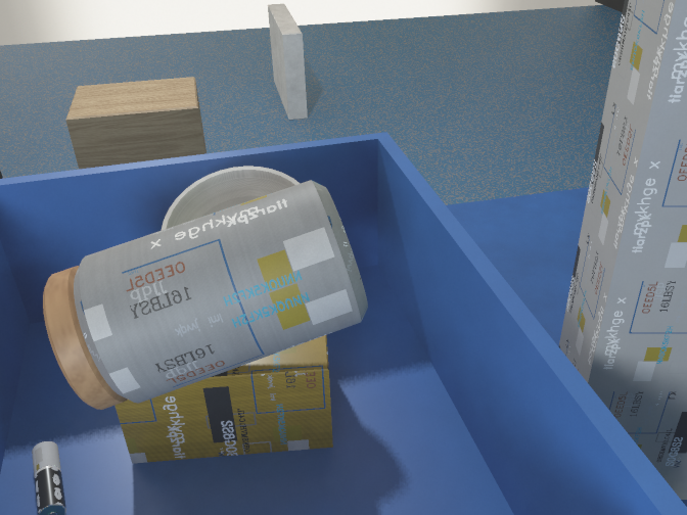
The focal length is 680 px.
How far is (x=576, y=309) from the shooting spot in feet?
1.166

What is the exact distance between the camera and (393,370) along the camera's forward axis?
1.559 feet

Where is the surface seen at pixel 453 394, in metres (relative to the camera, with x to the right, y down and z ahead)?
(0.072, 0.090, 0.444)

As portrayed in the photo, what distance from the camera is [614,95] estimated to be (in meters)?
0.296

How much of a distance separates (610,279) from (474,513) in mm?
160

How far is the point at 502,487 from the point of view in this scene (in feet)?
1.262

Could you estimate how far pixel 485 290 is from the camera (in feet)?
1.192

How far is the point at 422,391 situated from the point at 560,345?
10.8 centimetres

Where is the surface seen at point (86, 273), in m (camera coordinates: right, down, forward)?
(-0.122, 0.008, 0.329)

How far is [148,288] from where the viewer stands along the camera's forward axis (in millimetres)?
320

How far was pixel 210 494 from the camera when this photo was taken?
0.394 m

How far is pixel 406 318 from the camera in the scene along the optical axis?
0.524m

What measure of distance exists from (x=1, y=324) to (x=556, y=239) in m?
0.455

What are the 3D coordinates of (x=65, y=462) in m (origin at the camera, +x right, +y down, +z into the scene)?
(-0.167, 0.124, 0.418)

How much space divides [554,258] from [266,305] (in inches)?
13.79

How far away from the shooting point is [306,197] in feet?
1.104
